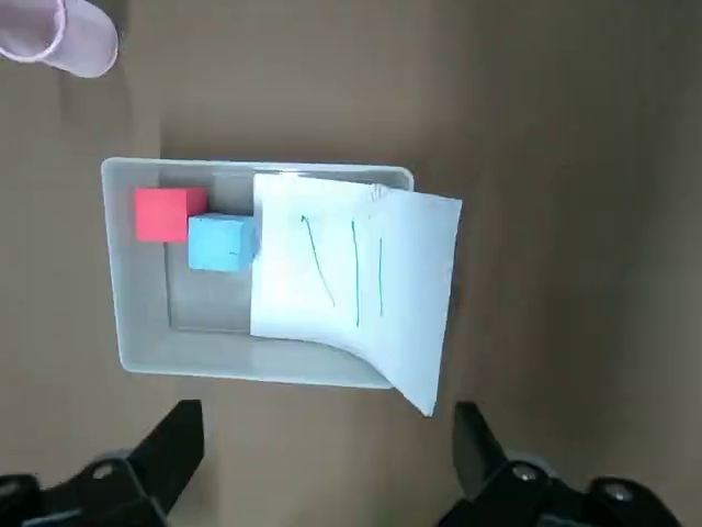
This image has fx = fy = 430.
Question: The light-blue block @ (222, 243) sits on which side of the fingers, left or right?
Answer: left

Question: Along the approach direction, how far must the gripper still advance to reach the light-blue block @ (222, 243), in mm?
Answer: 338

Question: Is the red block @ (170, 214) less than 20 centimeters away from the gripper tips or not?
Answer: No.

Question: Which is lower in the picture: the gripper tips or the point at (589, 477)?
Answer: The point at (589, 477).

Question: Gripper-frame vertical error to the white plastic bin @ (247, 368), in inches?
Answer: 4.2 down

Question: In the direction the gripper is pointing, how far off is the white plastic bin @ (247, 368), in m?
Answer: 0.328

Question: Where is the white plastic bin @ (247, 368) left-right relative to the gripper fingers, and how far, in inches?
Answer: 4.8 to the left

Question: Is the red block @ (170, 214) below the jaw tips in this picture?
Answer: No.

